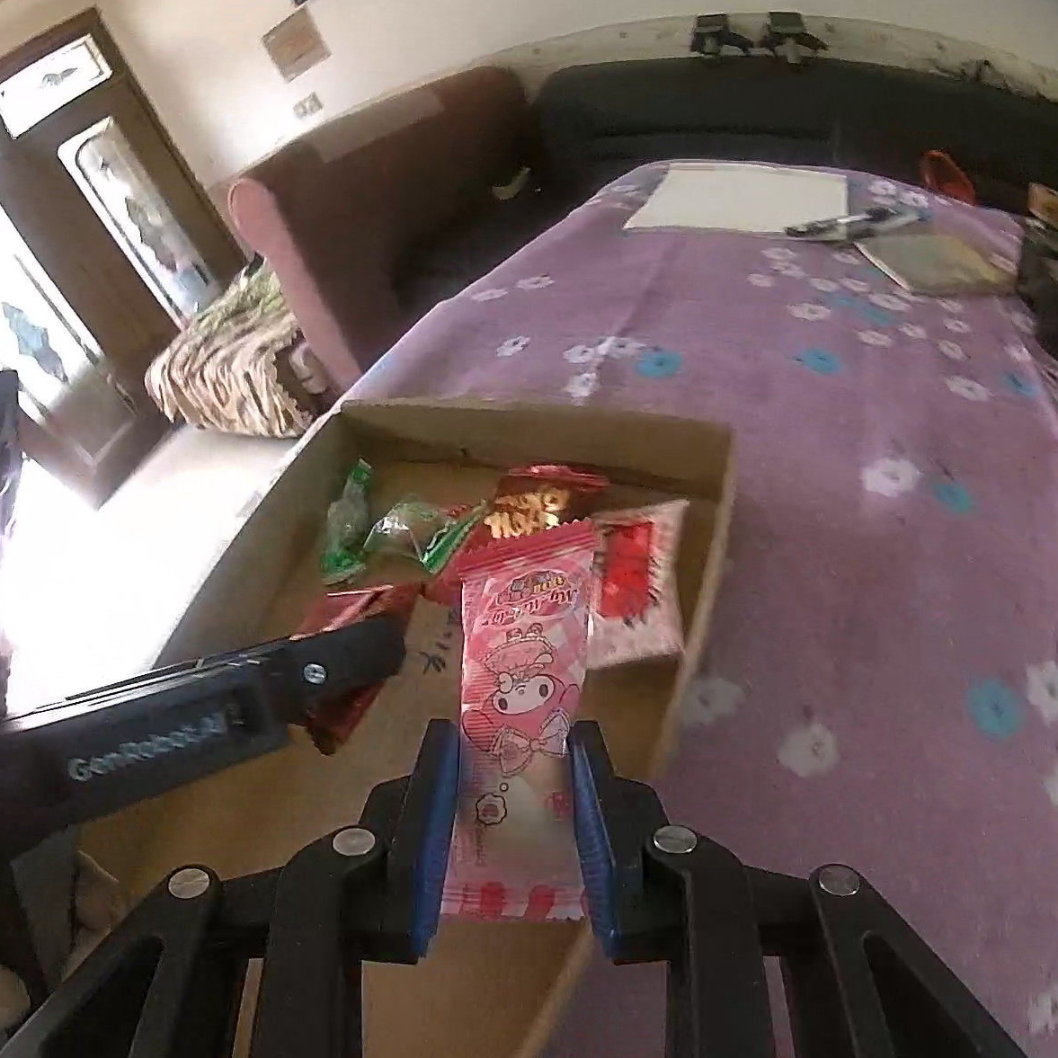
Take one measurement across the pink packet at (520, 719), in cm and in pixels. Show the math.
Physical size ≈ 2.5 cm
Opposite edges: (460, 717), (572, 721)
Apparent size = √((572 - 460)² + (721 - 717)²) = 112 px
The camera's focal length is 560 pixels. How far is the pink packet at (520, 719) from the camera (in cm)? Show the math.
Distance = focal length × physical size / apparent size = 560 × 2.5 / 112 = 12.5 cm
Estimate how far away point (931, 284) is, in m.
0.244
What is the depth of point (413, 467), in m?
0.269
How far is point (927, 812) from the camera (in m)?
0.127
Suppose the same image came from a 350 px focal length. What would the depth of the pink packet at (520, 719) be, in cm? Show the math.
Distance = focal length × physical size / apparent size = 350 × 2.5 / 112 = 7.8 cm
